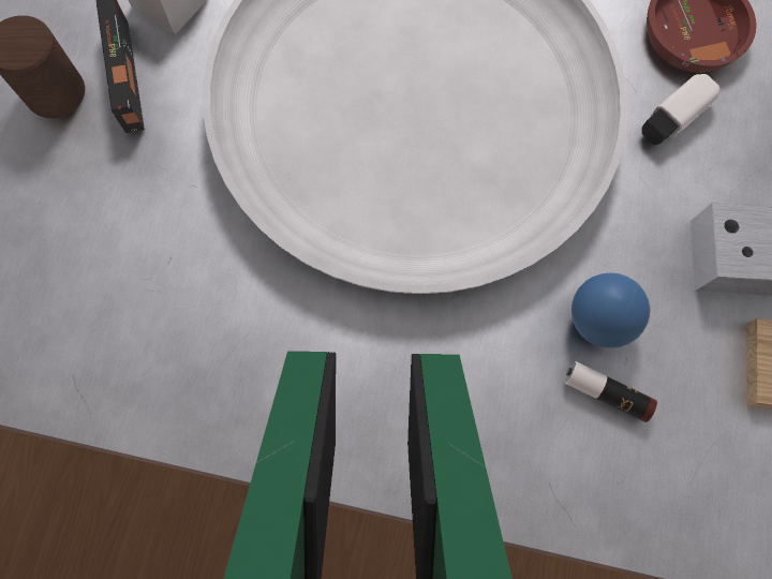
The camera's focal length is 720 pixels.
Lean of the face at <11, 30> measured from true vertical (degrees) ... 90
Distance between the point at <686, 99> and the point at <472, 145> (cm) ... 13.7
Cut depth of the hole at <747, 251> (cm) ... 0.8
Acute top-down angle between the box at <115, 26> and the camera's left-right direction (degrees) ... 77
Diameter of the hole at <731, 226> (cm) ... 0.9
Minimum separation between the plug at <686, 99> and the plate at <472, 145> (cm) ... 1.7
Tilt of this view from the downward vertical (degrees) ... 16
